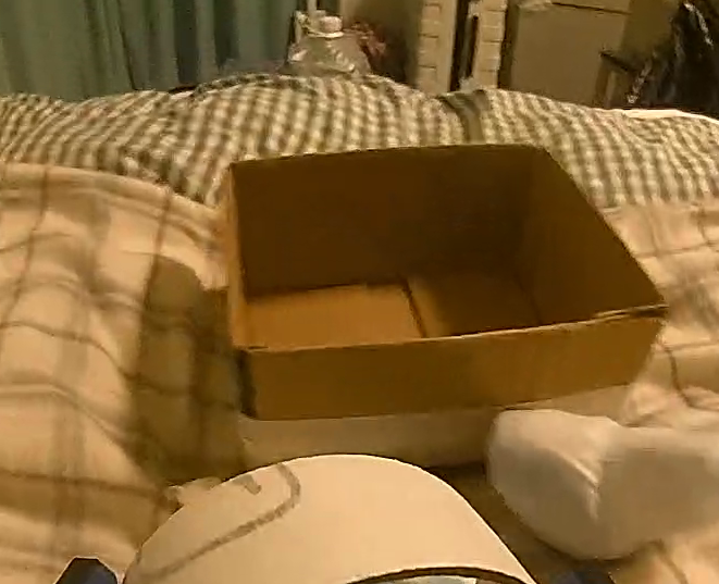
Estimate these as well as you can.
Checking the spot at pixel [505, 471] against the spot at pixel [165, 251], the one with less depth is the spot at pixel [505, 471].
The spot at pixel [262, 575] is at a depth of 8.4 cm.
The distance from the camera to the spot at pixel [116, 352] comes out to 38.4 cm.
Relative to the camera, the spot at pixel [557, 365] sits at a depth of 31.6 cm.
